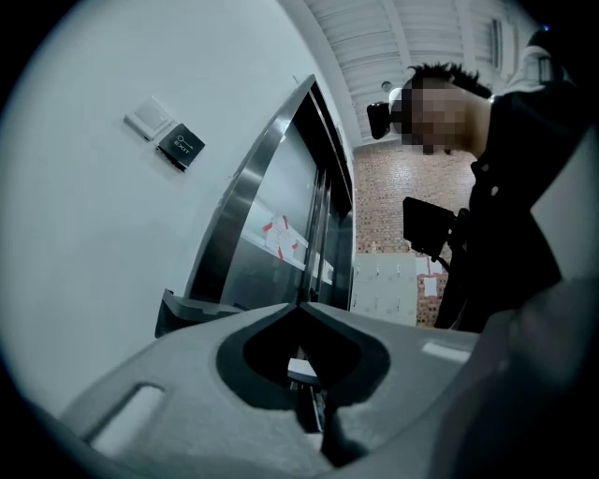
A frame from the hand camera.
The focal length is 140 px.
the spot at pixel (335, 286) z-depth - 194cm
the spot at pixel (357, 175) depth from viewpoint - 350cm
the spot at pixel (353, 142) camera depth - 402cm
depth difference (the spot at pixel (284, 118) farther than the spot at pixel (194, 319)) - 41cm
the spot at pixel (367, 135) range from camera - 392cm
